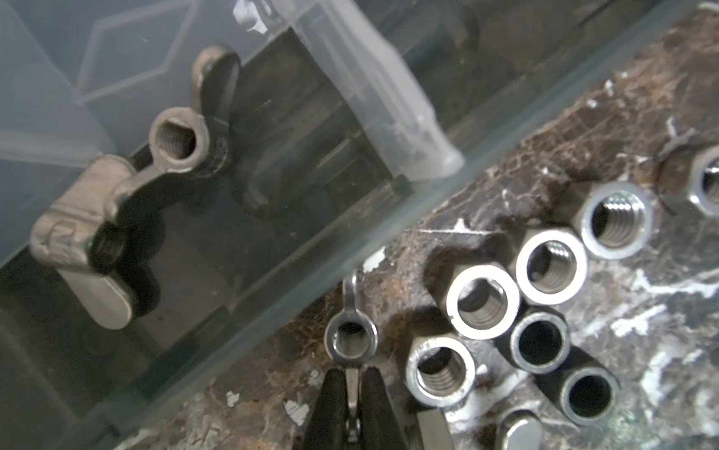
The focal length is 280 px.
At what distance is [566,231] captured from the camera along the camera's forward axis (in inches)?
3.61

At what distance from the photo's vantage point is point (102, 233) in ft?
0.283

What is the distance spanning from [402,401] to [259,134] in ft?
0.345

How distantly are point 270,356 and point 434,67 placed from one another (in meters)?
0.113

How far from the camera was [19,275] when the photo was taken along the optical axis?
0.100 metres

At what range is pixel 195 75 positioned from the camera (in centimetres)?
7.4

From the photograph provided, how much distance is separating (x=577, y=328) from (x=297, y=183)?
114 millimetres

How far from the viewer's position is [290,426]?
11.0cm

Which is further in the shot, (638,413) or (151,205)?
(638,413)

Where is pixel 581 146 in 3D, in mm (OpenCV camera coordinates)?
(78, -26, 101)

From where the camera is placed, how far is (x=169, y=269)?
0.333ft

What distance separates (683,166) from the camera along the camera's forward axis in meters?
0.096

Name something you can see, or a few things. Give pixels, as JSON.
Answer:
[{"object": "wing nut", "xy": [351, 341]}]

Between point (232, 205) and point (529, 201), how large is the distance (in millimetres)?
105

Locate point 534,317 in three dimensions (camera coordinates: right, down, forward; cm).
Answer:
(5.7, 2.8, 9.5)

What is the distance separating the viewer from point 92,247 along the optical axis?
0.085 metres
